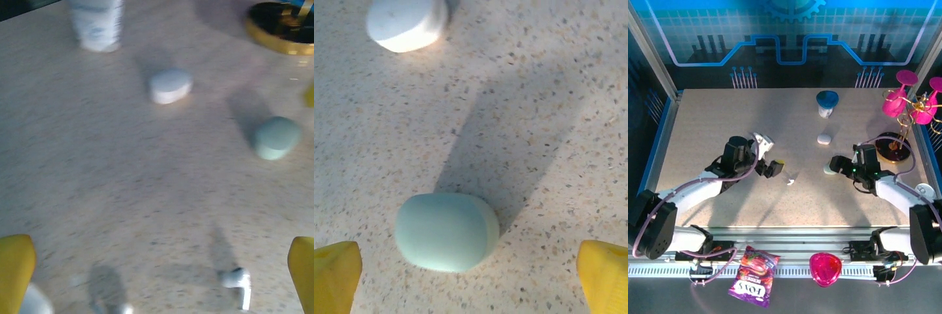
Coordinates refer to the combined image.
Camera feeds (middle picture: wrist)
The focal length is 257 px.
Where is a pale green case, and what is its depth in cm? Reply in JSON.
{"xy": [446, 230], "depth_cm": 13.2}
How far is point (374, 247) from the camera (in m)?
0.188
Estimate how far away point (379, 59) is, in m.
0.210
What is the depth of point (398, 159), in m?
0.187
